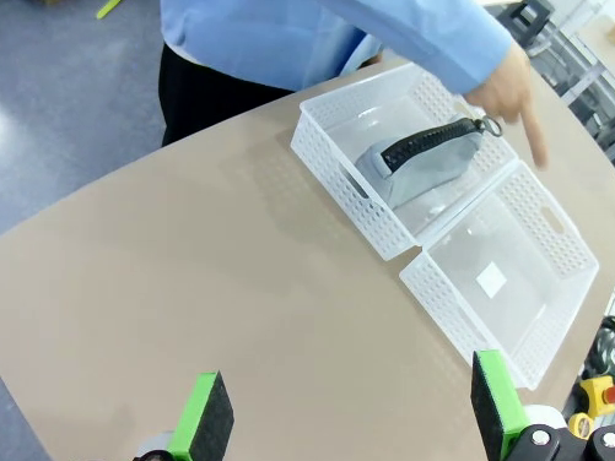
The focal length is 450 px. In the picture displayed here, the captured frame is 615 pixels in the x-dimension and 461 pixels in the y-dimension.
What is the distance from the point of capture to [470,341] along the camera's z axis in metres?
0.489

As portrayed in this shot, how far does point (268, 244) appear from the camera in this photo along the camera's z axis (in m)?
0.493

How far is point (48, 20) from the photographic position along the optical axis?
1.637 m

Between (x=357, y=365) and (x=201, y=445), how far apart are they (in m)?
0.375

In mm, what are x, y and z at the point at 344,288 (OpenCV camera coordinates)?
(42, 66, 502)

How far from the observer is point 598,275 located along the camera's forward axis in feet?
2.322

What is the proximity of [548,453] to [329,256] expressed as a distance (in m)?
0.433

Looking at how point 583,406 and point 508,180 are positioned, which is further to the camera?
point 583,406

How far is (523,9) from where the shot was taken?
3139 millimetres

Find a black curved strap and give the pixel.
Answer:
[427,141]

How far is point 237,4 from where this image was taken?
0.514 metres

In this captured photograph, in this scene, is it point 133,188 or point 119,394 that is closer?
point 119,394

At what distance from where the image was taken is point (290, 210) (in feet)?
1.715

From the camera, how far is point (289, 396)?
423 mm

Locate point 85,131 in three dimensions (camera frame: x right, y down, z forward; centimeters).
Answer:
(-81.2, -36.6, 146.9)

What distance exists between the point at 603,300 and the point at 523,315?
0.810 feet

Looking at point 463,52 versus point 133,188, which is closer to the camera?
point 463,52

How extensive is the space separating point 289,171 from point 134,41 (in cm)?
159.4
